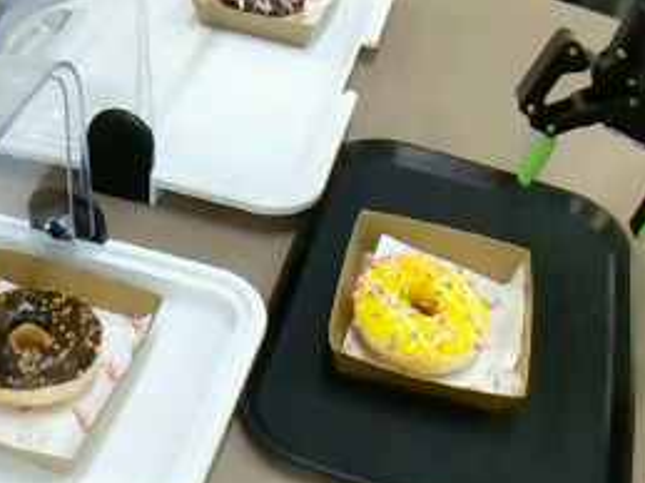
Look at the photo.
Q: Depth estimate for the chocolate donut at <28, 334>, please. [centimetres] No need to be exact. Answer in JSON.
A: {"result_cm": 55}
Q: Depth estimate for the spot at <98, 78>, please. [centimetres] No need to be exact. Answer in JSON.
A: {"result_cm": 68}
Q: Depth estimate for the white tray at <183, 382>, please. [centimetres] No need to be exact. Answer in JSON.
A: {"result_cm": 57}
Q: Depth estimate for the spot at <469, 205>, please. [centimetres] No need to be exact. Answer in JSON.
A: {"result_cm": 75}
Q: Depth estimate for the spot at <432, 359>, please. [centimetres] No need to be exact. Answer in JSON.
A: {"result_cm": 58}
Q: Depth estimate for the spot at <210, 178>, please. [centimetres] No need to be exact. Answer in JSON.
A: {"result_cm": 71}
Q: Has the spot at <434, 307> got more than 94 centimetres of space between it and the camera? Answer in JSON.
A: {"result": false}
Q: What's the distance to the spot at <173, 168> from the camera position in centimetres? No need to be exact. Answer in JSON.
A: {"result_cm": 70}
